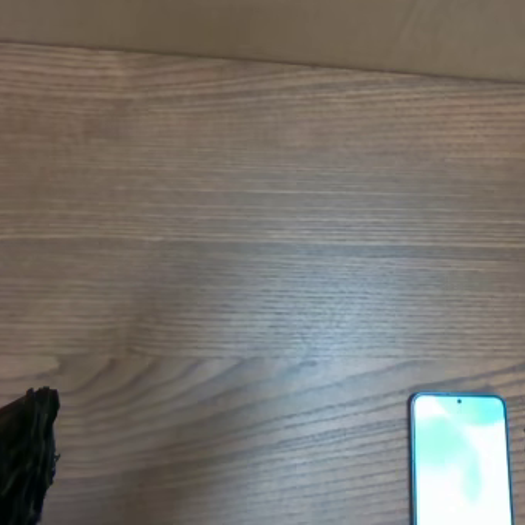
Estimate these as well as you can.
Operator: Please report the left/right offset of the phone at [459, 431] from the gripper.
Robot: 4.8in right.
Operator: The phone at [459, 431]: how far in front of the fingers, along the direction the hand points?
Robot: About 8.2in.
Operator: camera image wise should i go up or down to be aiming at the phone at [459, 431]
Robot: Down.
